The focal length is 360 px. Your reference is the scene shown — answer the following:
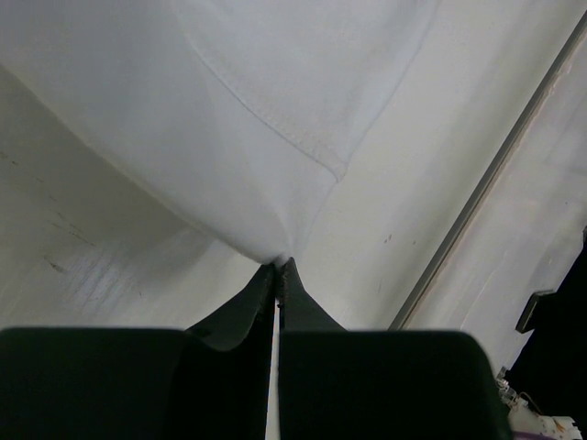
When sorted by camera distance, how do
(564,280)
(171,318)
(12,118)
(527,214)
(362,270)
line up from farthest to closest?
(564,280) → (527,214) → (362,270) → (171,318) → (12,118)

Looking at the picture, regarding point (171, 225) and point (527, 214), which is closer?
point (171, 225)

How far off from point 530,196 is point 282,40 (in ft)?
1.315

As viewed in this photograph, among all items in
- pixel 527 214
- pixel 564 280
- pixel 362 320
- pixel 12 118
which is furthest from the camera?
pixel 564 280

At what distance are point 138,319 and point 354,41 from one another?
17.3cm

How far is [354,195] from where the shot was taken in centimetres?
22.7

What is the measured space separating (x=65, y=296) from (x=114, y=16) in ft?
0.339

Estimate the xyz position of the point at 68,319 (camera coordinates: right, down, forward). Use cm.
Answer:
(-9.0, 3.8, 14.2)

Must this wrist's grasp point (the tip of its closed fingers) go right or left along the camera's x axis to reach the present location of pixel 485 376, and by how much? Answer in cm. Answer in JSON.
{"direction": "right", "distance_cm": 2.3}

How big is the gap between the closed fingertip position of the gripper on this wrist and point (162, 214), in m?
0.053

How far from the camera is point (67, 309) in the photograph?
0.462 feet

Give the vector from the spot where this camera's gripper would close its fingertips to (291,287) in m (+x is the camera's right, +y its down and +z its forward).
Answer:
(0.005, 0.002, -0.042)

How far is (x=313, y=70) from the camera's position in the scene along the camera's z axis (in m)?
0.178

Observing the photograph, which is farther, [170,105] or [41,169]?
[170,105]

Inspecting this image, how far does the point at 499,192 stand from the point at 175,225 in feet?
1.093

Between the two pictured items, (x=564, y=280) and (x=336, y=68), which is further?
(x=564, y=280)

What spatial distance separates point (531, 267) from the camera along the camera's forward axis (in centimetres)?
56.2

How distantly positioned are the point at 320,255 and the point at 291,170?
63 millimetres

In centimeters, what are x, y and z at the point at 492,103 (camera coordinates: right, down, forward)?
(16.7, -10.1, 30.0)

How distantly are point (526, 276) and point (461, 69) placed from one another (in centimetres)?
43.7

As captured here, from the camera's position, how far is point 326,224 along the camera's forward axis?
22.0 centimetres

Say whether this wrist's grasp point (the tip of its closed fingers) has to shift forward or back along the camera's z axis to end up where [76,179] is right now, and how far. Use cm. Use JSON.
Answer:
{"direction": "back", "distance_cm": 2.3}

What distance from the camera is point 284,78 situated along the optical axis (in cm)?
17.1

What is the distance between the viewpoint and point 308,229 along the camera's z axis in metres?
0.212

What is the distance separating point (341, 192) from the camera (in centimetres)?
21.9

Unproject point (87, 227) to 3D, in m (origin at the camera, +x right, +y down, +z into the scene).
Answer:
(-0.078, 0.002, 0.135)

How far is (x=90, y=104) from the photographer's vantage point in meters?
0.125
